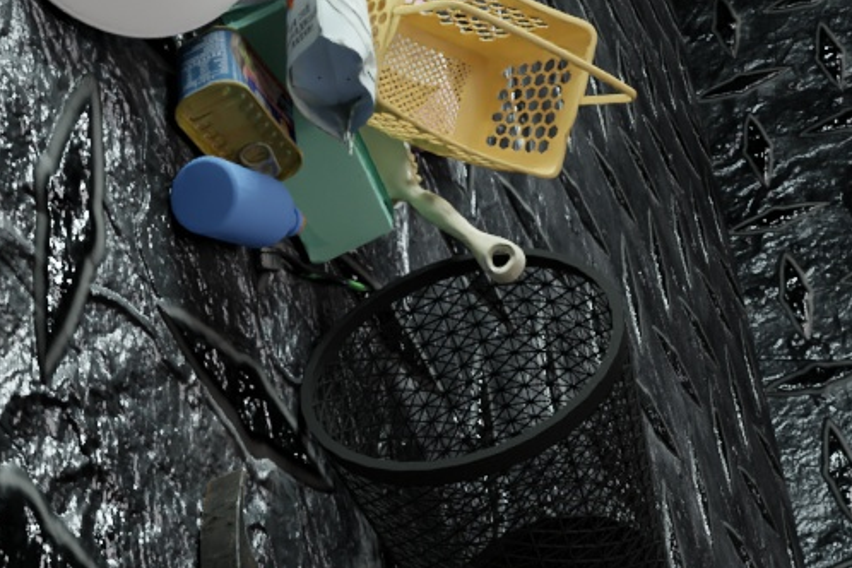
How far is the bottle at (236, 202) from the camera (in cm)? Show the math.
Opposite edges: (170, 186), (302, 222)
True span across the view ≈ 8.8 cm
Apparent span = sqrt((302 - 170)^2 + (222 - 186)^2) = 137 px
Focal length ≈ 1570 px
Distance = focal length * true span / apparent span = 1570 * 8.8 / 137 = 100.8 cm
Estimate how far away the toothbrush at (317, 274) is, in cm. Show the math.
Opposite edges: (257, 257), (371, 284)
True span across the view ≈ 8.3 cm
Apparent span = sqrt((371 - 257)^2 + (284 - 257)^2) = 117 px
Distance = focal length * true span / apparent span = 1570 * 8.3 / 117 = 111.4 cm
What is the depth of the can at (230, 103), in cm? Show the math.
Opposite edges: (189, 43), (288, 177)
True span across the view ≈ 11.0 cm
Apparent span = sqrt((288 - 189)^2 + (177 - 43)^2) = 167 px
Distance = focal length * true span / apparent span = 1570 * 11.0 / 167 = 103.4 cm
